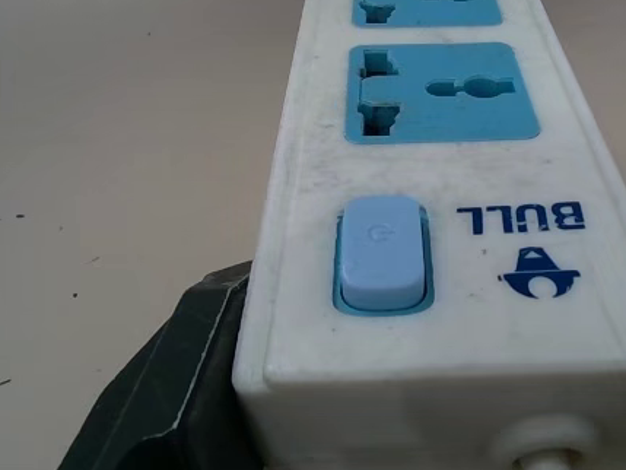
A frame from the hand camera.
Query: I'm about to grab the blue switch. How wide is it?
Result: About 0.010 meters
